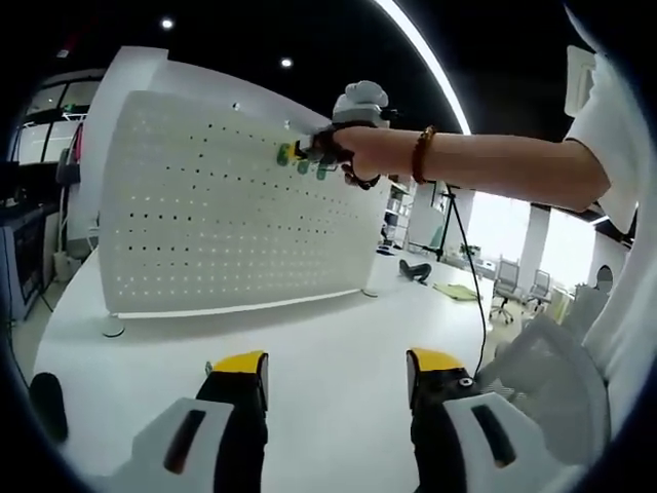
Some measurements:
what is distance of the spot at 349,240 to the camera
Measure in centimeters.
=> 59.3
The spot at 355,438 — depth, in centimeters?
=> 17.8
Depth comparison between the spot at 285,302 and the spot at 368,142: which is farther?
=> spot at 285,302
